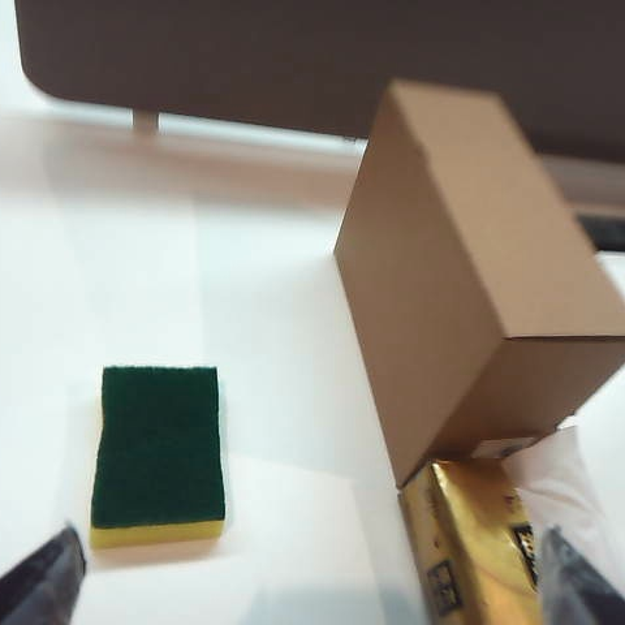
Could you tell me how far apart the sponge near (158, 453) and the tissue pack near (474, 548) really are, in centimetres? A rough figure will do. 19 centimetres
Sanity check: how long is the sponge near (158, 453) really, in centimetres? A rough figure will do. 11 centimetres
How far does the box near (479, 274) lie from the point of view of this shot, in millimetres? 314 millimetres
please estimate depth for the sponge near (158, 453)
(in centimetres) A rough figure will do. 35 centimetres
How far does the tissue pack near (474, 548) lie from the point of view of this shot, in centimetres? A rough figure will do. 33 centimetres
